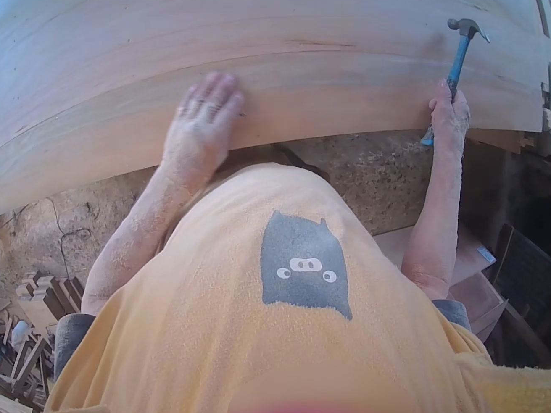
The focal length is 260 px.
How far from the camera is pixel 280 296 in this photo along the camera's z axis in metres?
0.180

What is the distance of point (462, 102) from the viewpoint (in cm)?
33.2

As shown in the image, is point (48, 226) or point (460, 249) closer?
point (48, 226)

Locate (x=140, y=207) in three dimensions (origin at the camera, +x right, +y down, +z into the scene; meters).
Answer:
(-0.190, 0.000, 0.331)

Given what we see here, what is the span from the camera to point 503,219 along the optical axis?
6.011ft

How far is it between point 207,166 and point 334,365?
0.921 ft

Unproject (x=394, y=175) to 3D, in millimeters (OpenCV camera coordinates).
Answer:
(722, -187, 1447)

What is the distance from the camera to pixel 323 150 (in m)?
1.332

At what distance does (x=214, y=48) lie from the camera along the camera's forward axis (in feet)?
1.048

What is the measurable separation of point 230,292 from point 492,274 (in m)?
2.917

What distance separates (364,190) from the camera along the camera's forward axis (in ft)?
4.805

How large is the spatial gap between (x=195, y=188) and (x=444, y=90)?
0.441 m

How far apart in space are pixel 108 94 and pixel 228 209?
0.275 meters

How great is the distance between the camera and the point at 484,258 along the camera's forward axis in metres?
1.311

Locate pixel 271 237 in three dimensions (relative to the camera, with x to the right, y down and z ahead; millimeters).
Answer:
(-4, 28, 233)

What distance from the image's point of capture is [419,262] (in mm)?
359

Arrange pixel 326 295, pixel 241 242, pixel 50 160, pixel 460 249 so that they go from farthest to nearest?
pixel 460 249 > pixel 50 160 > pixel 241 242 > pixel 326 295

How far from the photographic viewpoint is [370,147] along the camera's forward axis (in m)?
1.395

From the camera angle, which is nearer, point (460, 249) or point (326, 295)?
point (326, 295)

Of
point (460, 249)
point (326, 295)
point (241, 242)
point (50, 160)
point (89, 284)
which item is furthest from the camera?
point (460, 249)

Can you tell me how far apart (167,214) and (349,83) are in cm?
34.2

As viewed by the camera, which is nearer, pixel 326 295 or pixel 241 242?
pixel 326 295

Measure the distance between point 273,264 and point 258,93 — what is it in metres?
0.266
